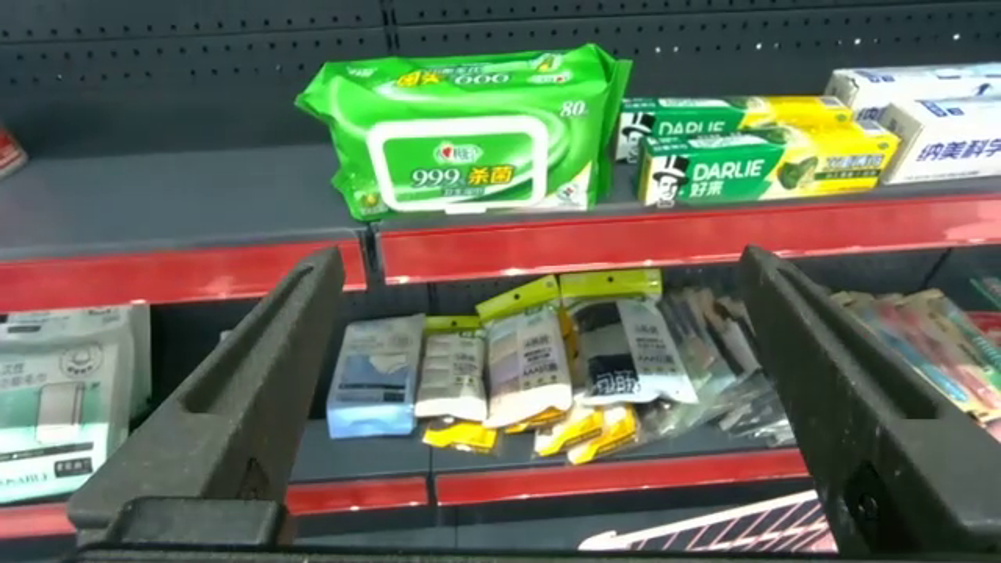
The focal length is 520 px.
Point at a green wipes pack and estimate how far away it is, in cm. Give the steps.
Pixel: (471, 133)
Opposite edges: (335, 143), (614, 124)
Size in pixels = √((614 - 335)² + (143 - 124)²) = 280 px
Real size ≈ 18.2 cm
Depth = focal length × real size / size in pixels = 520 × 18.2 / 280 = 33.8 cm
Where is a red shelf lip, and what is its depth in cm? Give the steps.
Pixel: (881, 225)
Opposite edges: (689, 213), (692, 263)
Size in pixels = √((692 - 689)² + (263 - 213)²) = 50 px
Real size ≈ 4.0 cm
Depth = focal length × real size / size in pixels = 520 × 4.0 / 50 = 41.6 cm
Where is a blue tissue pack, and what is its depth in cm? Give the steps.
Pixel: (373, 388)
Opposite edges: (368, 435), (380, 319)
Size in pixels = √((380 - 368)² + (435 - 319)²) = 117 px
Real size ≈ 17.7 cm
Depth = focal length × real size / size in pixels = 520 × 17.7 / 117 = 78.7 cm
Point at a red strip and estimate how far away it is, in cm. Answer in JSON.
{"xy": [776, 463], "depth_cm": 77.4}
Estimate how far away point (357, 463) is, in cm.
69.8
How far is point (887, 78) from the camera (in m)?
0.45
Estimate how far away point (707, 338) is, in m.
0.81
